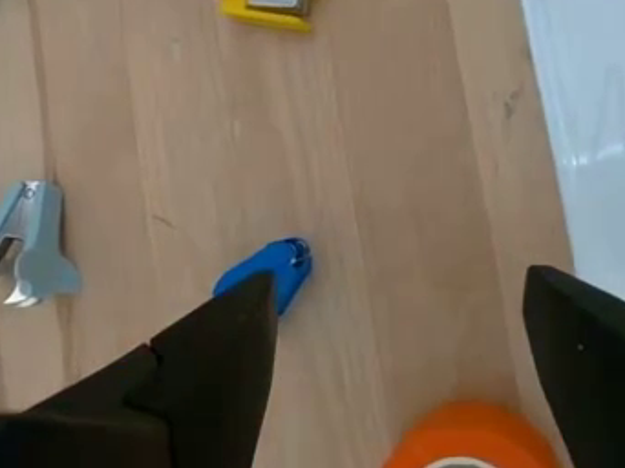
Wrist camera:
Question: If the blue staple remover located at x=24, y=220 is towed to the left on screen, is it being pulled toward the orange tape?
Answer: No.

Question: If you read the image row by row starting at the bottom edge, which of the orange tape or the blue staple remover comes up first?
Answer: The orange tape.

Question: Of the two ends of the x-interval covering the orange tape and the blue staple remover, which, right or left, is set by the blue staple remover?
Answer: Left.

